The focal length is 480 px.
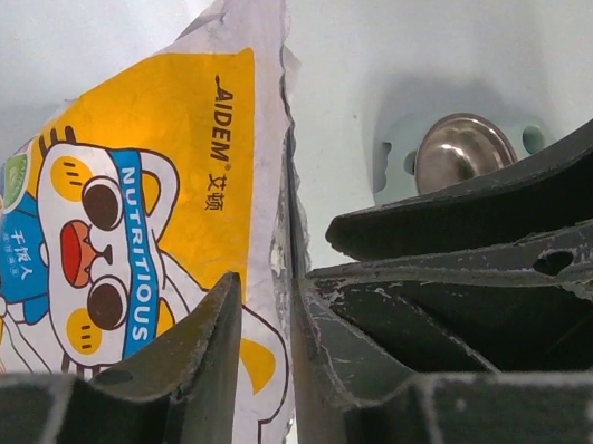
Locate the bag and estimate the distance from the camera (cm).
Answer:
(149, 215), 21.2 cm

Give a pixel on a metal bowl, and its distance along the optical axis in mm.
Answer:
[460,150], 539 mm

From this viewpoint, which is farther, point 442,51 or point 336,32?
point 442,51

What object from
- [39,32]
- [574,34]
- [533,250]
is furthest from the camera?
[574,34]

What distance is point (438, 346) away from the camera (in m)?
0.155

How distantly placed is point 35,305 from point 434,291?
0.682ft

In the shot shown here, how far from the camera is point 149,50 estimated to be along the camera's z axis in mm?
432

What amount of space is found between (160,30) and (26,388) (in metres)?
0.455

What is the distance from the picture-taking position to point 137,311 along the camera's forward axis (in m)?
0.219

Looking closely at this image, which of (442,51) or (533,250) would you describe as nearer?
(533,250)

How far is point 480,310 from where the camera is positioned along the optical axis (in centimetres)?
14.6

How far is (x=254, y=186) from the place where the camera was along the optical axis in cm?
19.3

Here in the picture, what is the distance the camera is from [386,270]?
152 mm

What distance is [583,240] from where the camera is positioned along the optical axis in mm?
127

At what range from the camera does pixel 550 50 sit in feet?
2.113

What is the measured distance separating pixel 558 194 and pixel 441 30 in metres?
0.469

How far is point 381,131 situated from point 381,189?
64 millimetres

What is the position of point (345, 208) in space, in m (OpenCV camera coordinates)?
(0.050, -0.014, 0.499)

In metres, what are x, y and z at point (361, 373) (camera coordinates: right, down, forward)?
(0.011, 0.025, 0.081)
